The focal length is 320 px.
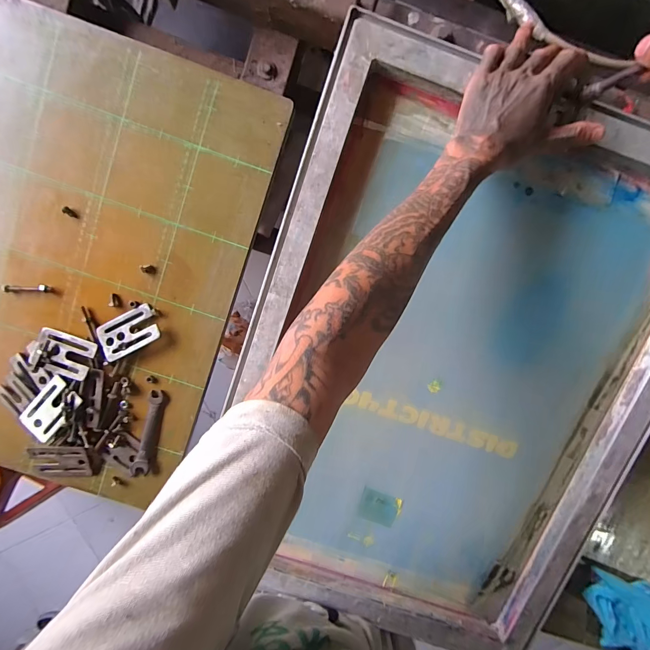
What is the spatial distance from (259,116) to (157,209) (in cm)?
17.7

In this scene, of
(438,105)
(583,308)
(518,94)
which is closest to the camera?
(518,94)

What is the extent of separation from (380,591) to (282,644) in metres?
0.32

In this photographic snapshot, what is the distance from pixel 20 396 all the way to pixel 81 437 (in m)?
0.09

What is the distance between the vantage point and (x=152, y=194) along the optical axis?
41.6 centimetres

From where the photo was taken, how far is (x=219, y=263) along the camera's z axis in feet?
1.41

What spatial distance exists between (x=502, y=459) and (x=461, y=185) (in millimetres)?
368

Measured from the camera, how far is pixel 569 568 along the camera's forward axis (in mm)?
442

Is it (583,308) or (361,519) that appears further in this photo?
(361,519)

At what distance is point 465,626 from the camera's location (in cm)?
46.5

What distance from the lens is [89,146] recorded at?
0.41m

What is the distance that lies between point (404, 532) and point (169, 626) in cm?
40.9

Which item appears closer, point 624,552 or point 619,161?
point 619,161

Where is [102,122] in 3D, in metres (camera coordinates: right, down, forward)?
(-0.281, -0.257, 0.407)

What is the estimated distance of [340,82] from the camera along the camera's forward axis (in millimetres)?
352

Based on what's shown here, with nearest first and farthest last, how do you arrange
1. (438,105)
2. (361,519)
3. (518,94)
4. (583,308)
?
1. (518,94)
2. (438,105)
3. (583,308)
4. (361,519)

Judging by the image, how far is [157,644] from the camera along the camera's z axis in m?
0.14

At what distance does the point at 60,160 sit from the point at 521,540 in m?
0.82

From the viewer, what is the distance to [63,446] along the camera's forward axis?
0.44m

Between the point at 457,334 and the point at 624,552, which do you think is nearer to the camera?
the point at 457,334

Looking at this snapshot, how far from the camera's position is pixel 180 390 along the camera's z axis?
0.45 m

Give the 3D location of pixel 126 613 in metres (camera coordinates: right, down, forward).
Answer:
(-0.086, 0.124, 0.138)

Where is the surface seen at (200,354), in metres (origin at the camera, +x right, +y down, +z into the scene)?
(-0.172, 0.041, 0.443)
